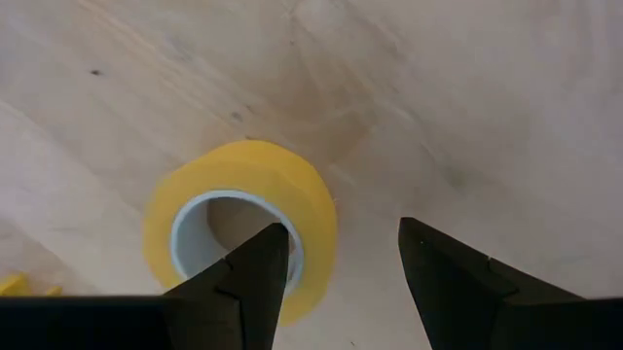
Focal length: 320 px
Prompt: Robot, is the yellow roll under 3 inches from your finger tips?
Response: yes

